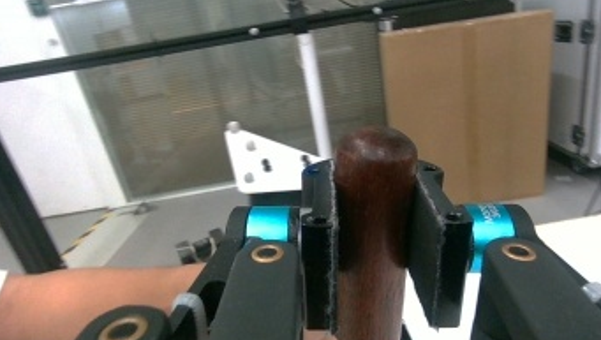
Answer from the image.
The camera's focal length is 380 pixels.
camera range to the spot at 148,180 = 2.9 metres.
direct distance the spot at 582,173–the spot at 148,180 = 2.8 metres.
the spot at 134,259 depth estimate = 2.2 metres.
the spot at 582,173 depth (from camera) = 1.9 metres.
